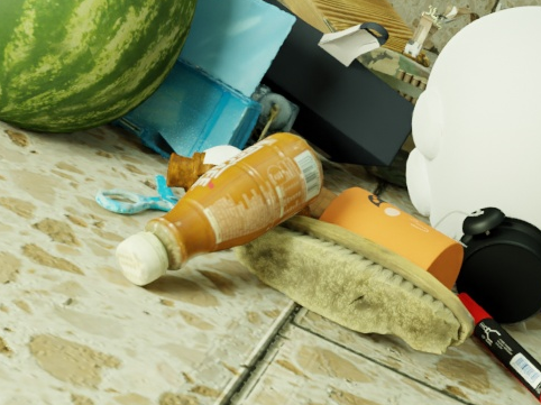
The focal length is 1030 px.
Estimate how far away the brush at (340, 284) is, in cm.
74.9
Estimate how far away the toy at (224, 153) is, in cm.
82.7
